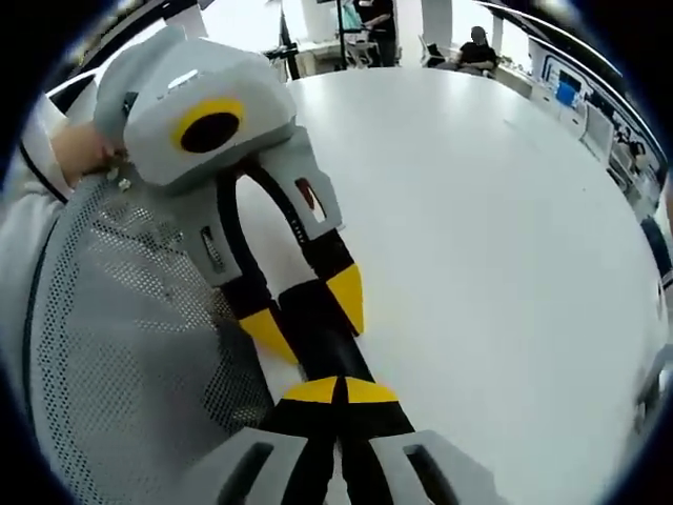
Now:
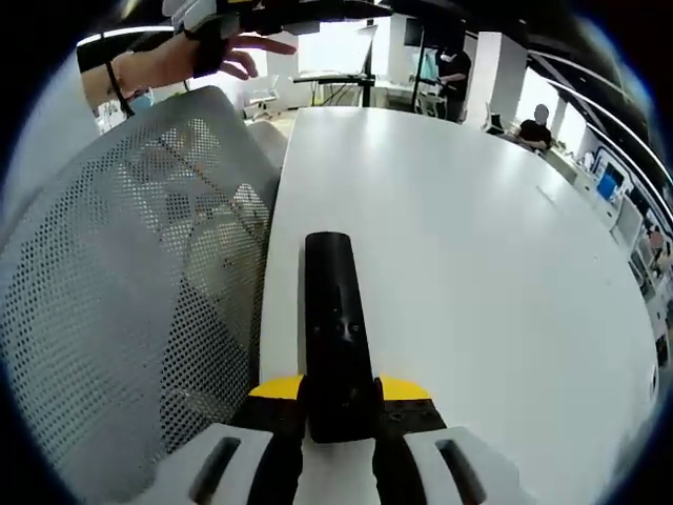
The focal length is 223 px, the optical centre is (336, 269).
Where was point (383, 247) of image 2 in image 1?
[362, 269]
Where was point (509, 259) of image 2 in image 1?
[500, 228]
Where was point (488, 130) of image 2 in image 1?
[428, 62]
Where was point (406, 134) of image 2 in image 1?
[347, 94]
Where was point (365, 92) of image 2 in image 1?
[290, 62]
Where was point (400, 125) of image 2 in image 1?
[338, 87]
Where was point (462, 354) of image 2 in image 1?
[470, 364]
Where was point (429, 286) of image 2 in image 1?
[423, 301]
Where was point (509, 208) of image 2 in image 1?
[484, 158]
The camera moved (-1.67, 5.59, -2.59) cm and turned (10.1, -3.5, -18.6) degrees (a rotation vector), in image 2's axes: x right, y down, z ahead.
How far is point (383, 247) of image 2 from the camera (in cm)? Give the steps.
In image 1: (362, 269)
Lens distortion: small
Without the rotation = (362, 269) rotated by (-10.1, 3.5, 18.6) degrees = (368, 319)
Disparity in y = 319 - 247 = 72 px
Pixels from centre = 319 - 269 = 50 px
Depth = (focal length * move down - pixels from centre * move ahead) / disparity = (223 * 5.59 - 50 * (-2.59)) / 72 = (1246.57 - (-129.5)) / 72 = 1376.07 / 72 = 19.1 cm
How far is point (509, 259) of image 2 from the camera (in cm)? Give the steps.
In image 1: (500, 228)
Lens distortion: too large to triangulate
Depth ~ 18.9 cm
